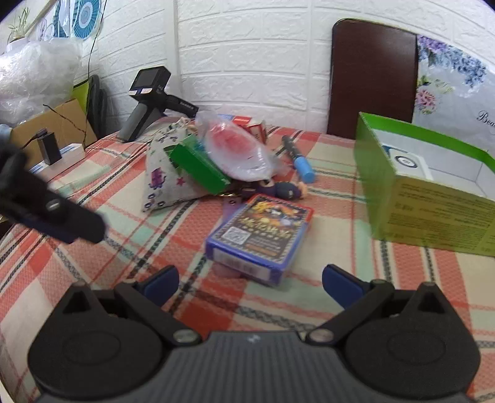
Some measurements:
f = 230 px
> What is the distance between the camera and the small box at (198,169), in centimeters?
21.2 centimeters
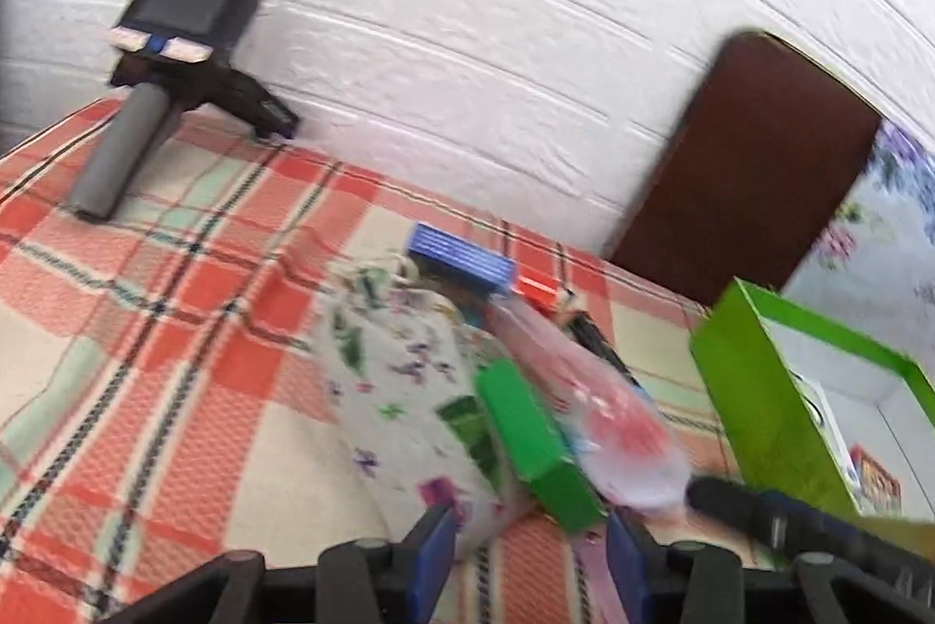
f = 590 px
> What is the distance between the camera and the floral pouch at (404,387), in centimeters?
21.1 centimeters
